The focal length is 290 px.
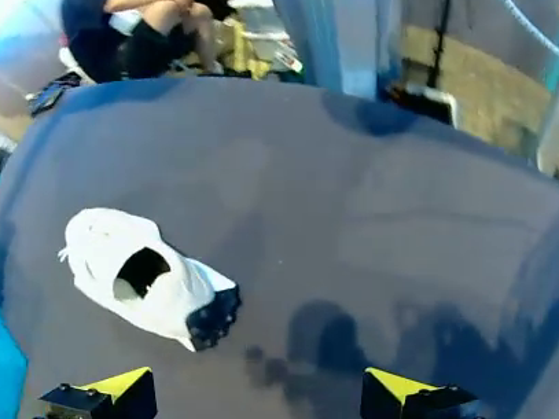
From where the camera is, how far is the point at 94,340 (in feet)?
1.07

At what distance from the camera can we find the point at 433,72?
1038 mm

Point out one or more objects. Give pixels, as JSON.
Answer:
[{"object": "sneaker", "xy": [144, 293]}]

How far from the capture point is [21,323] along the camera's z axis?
37.1 cm

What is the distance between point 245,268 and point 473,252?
276 mm

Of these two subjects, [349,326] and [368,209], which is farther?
[368,209]

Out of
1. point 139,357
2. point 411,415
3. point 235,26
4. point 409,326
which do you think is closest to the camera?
point 411,415

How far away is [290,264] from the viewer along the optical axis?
1.062 ft

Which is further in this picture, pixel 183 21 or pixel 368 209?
pixel 183 21

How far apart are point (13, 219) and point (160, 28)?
0.95 m

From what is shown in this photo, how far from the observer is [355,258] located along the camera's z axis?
31.2 cm

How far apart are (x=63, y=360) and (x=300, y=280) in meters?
0.40

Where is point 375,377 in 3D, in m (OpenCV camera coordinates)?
(0.038, 0.061, 0.092)

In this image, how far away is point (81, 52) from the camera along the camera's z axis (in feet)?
3.34

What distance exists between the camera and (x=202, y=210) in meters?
0.38

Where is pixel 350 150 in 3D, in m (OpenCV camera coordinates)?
(0.094, -0.081, 0.375)

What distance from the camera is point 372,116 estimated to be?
15.55 inches

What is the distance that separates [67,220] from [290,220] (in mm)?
419
